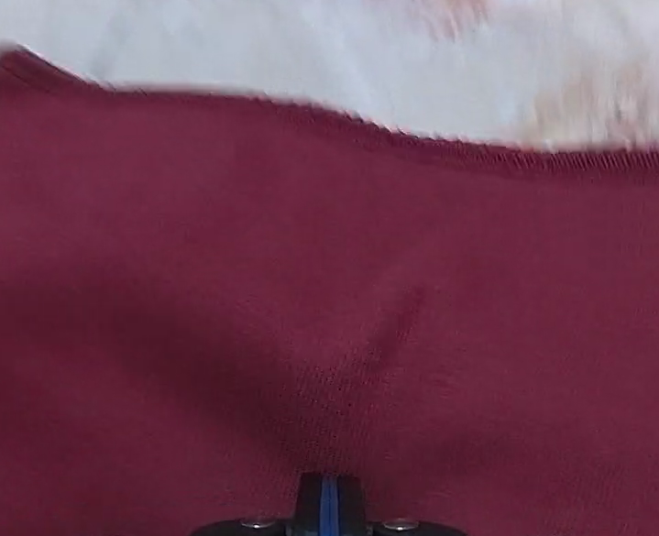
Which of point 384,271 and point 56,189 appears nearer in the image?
point 384,271

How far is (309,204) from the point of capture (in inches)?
7.68

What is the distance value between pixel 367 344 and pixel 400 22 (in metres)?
0.124

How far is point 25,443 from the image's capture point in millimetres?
162

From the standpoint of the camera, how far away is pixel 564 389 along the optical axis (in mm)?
141

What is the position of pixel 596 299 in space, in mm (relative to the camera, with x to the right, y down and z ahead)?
(64, 7, 156)

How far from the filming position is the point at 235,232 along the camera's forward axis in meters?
0.191

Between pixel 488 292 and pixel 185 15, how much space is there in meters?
0.172

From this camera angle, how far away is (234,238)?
18.9cm

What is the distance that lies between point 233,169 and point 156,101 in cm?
5.4

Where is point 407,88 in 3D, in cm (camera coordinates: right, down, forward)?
(2.5, -5.8, 21.5)

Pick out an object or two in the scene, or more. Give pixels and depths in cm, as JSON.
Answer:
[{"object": "blanket", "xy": [323, 1], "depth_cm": 23.7}, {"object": "garment", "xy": [232, 293], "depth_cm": 17.4}]

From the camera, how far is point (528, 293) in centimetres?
16.3

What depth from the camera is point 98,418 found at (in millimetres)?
162

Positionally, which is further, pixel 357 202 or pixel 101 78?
pixel 101 78

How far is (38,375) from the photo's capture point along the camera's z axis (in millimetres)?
171

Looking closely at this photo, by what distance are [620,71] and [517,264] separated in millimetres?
82

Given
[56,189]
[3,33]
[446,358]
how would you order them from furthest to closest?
[3,33] > [56,189] > [446,358]
